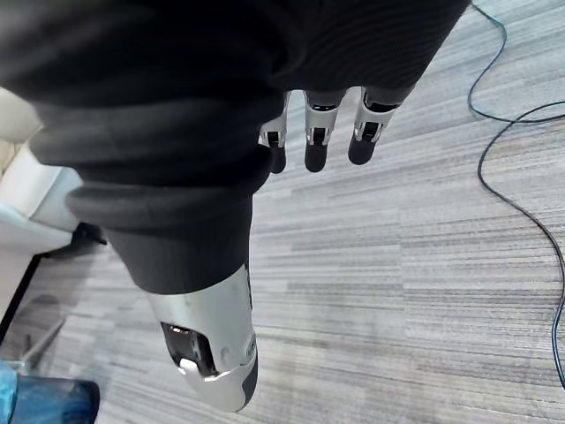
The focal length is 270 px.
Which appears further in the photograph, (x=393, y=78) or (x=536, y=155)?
(x=536, y=155)

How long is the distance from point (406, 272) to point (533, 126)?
43.0 centimetres

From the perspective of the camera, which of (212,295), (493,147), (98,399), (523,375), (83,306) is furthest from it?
(83,306)

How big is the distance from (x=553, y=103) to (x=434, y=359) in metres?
0.617

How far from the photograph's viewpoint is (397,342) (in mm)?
541

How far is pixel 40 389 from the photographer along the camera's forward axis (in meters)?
0.774

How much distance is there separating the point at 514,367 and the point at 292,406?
1.386ft

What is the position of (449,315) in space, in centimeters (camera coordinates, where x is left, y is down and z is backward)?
(-33.9, 18.2, -51.9)

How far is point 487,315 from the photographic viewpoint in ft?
1.604

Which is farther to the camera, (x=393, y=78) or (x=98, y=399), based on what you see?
(x=98, y=399)

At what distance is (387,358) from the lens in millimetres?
537

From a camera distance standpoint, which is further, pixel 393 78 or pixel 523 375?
pixel 523 375

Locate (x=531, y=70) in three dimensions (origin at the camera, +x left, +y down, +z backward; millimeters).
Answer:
(-629, -373, -639)

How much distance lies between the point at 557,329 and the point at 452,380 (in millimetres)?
190

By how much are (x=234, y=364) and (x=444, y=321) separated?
0.575 metres

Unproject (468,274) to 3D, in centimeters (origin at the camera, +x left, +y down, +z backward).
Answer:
(-38.5, 10.4, -53.3)

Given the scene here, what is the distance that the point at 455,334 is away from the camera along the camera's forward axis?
1.644ft

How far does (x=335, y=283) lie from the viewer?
66.6 cm

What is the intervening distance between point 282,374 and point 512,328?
46.7 centimetres

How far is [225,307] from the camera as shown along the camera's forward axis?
0.241ft

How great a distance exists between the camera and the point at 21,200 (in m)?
1.160

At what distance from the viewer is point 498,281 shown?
504mm

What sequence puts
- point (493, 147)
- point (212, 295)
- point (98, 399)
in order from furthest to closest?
point (98, 399) → point (493, 147) → point (212, 295)
